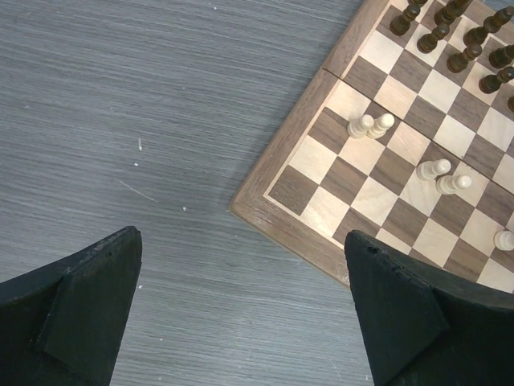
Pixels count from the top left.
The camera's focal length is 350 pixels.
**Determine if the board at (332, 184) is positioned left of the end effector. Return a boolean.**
False

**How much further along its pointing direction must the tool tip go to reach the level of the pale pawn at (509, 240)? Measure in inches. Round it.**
3 inches.

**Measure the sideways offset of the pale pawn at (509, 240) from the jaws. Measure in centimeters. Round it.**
Looks like 22 centimeters to the right.

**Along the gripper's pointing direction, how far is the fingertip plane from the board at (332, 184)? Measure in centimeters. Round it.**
About 11 centimeters, forward only.

